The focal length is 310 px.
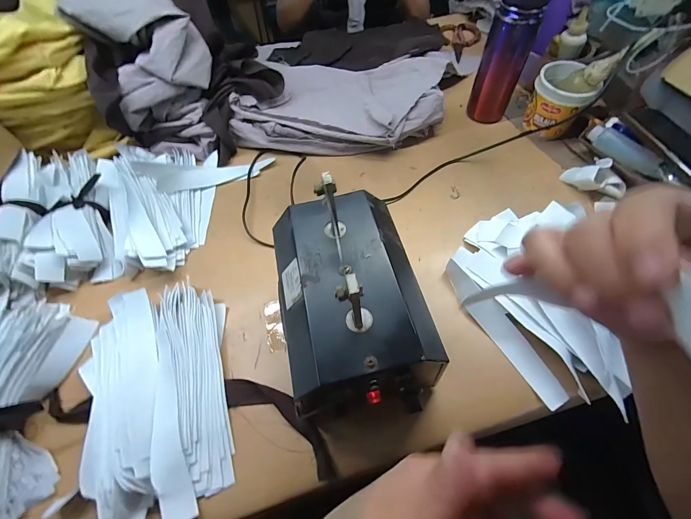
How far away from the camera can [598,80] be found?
47.5 cm

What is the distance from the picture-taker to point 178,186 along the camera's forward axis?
54.0cm

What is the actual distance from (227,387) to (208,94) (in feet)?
1.70

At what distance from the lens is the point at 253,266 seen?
1.550 ft

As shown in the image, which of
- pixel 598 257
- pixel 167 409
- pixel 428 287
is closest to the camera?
pixel 598 257

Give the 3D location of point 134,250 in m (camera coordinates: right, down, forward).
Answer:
(-0.298, -0.013, 0.443)

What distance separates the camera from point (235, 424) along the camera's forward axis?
1.187 ft

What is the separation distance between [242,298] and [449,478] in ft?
1.22

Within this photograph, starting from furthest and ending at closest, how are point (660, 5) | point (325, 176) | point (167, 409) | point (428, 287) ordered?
point (660, 5) > point (428, 287) > point (167, 409) > point (325, 176)

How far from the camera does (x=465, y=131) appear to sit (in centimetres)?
60.8

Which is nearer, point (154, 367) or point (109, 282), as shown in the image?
point (154, 367)

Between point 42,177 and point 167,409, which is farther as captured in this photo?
point 42,177

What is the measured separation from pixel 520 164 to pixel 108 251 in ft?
2.29

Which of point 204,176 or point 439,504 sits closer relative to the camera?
point 439,504

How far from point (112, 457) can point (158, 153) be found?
483mm

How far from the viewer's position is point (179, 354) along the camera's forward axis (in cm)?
38.5

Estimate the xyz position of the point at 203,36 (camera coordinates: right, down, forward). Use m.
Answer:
(-0.241, -0.379, 0.534)

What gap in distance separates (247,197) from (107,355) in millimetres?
300

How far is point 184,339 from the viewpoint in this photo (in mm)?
396

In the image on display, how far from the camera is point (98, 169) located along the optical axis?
0.53 metres

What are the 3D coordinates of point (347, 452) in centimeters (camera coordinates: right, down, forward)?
(0.2, 20.9, 34.0)

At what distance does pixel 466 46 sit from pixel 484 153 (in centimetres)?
36.8

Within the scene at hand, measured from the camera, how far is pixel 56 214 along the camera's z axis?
1.552 feet
